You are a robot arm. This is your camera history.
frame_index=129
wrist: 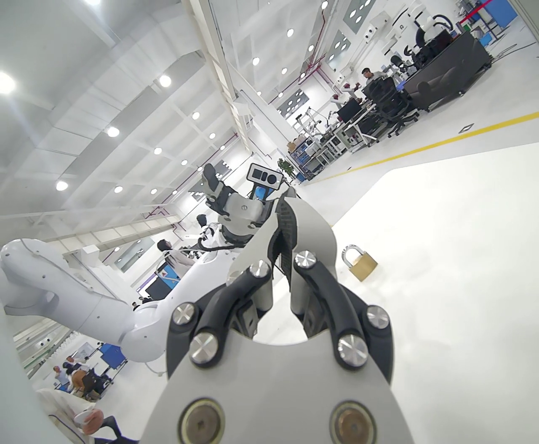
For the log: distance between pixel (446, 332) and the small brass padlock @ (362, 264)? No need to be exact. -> 166 millimetres
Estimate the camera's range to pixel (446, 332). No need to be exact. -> 189 millimetres
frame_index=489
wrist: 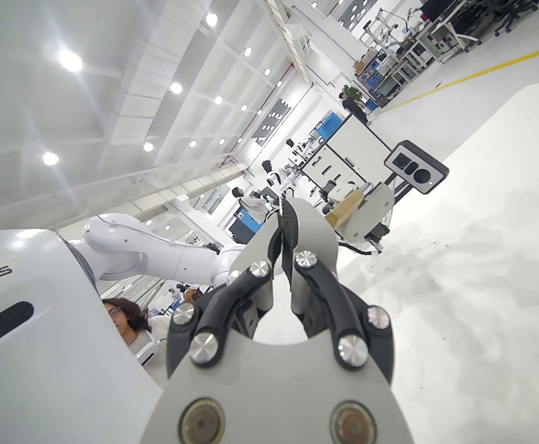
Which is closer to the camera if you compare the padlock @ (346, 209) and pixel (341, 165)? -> The padlock @ (346, 209)
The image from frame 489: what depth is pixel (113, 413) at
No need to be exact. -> 221 millimetres
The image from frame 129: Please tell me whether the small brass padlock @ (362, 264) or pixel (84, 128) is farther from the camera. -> Pixel (84, 128)
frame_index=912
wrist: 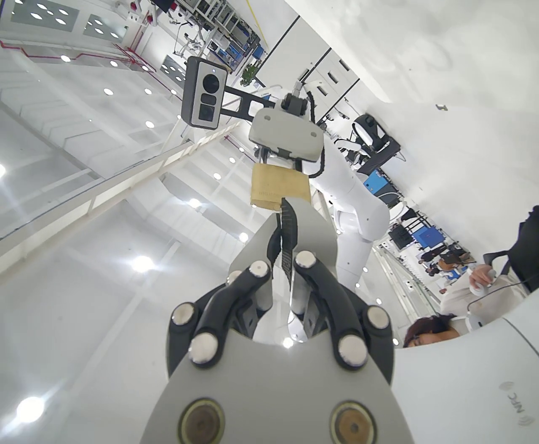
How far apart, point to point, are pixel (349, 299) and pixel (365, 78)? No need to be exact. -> 500 millimetres
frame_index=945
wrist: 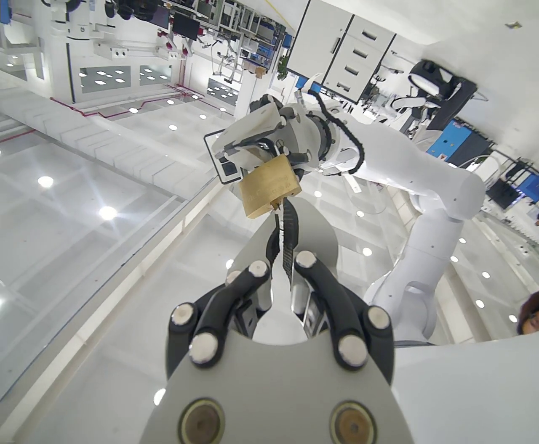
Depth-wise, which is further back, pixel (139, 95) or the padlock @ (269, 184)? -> Pixel (139, 95)
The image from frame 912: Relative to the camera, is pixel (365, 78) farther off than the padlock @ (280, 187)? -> Yes
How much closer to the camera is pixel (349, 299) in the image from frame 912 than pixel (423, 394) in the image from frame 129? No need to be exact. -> 87 millimetres
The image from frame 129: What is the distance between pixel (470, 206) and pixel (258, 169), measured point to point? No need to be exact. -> 337 millimetres
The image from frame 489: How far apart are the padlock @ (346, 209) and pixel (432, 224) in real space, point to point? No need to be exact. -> 313 millimetres
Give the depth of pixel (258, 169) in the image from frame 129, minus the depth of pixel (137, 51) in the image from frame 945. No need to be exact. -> -3565 millimetres
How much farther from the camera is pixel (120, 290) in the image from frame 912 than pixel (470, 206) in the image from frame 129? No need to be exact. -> 2275 millimetres
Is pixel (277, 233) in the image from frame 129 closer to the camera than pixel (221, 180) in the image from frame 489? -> Yes
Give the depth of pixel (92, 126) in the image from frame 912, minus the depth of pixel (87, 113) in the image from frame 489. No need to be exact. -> 698 millimetres
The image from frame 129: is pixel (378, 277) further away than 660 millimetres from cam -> No
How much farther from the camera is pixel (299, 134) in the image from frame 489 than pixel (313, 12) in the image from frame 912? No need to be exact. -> 5256 millimetres
